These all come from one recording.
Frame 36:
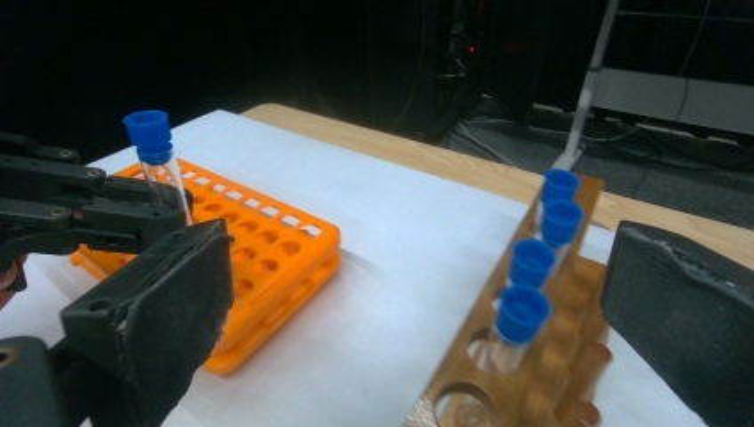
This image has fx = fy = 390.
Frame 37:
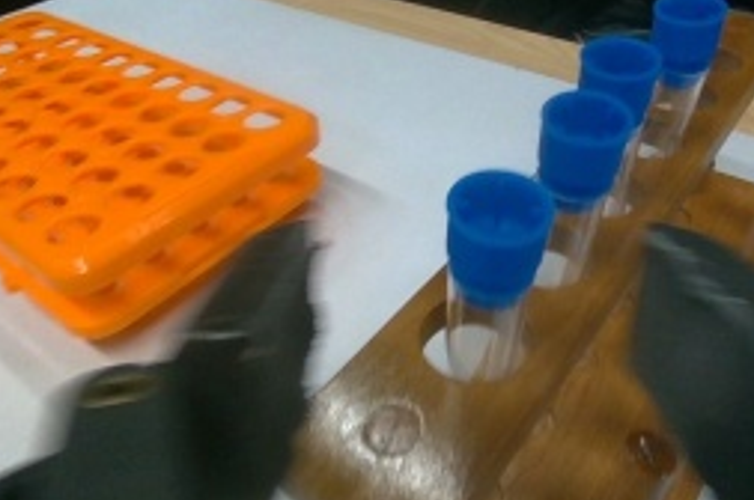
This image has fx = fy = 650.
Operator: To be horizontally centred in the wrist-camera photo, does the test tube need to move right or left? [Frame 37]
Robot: Left
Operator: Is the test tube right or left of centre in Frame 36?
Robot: Left
